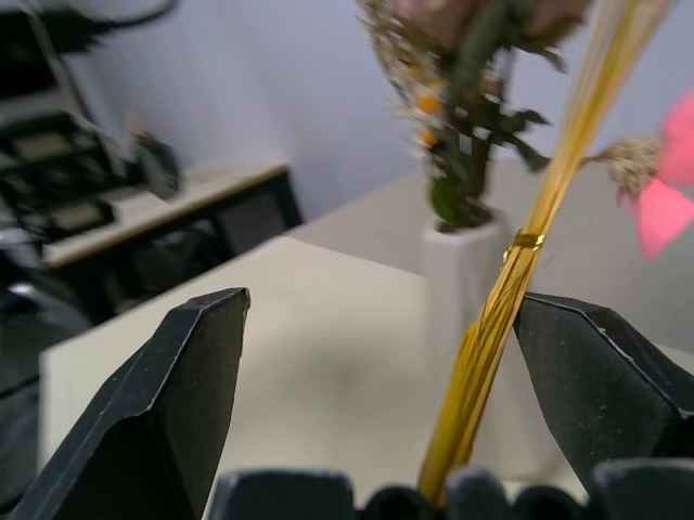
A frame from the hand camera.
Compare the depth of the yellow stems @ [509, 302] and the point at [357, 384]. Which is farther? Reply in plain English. The point at [357, 384] is the farther one.
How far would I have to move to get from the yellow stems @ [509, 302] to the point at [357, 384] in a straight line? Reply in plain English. Looks like 273 millimeters.
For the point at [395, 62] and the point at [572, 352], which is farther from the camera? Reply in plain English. The point at [395, 62] is more distant.
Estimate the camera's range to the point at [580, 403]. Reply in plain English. The depth is 75 millimeters.
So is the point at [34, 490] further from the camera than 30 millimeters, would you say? yes
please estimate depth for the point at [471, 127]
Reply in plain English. Approximately 196 millimeters.
